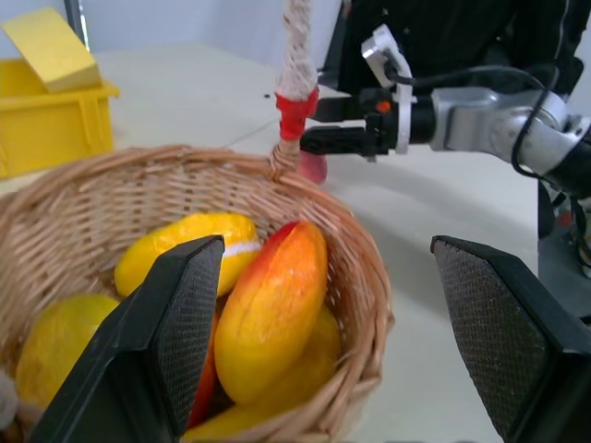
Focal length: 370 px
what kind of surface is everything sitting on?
it's all on a smooth, pale tabletop.

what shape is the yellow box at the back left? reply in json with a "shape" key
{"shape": "rectangular"}

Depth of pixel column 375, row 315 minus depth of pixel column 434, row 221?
-23.4 cm

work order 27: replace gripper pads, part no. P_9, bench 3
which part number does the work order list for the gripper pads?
the work order lists part number P_9.

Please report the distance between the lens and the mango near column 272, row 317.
18.4 cm

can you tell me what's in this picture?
a robot gripper is poised over a wicker basket of fruit on a table, with a yellow box and another robot arm in the background.

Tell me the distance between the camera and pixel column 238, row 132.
50.4 cm

